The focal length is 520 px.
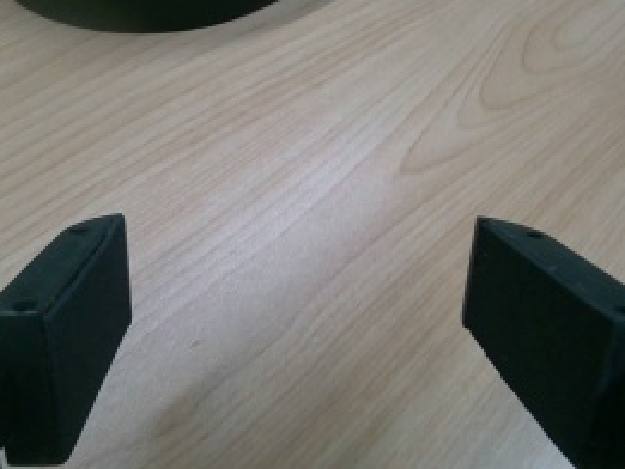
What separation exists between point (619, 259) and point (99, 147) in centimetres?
15.8

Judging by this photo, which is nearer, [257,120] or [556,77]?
[257,120]

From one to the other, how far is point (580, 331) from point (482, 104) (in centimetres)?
13.3

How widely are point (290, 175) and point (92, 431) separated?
90mm

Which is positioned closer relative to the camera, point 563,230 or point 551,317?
point 551,317

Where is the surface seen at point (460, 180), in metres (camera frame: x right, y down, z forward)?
(0.046, -0.017, 0.169)

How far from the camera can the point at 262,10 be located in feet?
0.687

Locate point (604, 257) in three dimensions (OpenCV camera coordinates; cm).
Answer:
(8.2, 0.6, 15.9)

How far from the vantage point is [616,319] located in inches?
2.77

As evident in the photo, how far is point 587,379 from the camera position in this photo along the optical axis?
7.4cm

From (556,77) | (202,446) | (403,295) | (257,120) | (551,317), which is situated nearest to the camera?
(551,317)

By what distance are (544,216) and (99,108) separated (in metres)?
0.146

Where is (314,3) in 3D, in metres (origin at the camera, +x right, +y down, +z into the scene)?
(0.001, -0.097, 0.216)

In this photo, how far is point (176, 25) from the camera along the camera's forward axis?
0.634 feet

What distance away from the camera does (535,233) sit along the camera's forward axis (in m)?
0.095

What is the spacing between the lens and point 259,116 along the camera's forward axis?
6.88 inches

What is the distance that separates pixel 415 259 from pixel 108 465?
0.094m

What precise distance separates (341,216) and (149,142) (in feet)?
0.215

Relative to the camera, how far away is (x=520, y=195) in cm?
16.9

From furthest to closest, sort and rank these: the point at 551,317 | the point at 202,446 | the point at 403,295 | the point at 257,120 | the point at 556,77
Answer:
the point at 556,77 → the point at 257,120 → the point at 403,295 → the point at 202,446 → the point at 551,317

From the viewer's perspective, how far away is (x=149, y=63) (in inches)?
7.22

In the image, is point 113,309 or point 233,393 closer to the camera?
point 113,309

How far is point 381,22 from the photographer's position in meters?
0.214
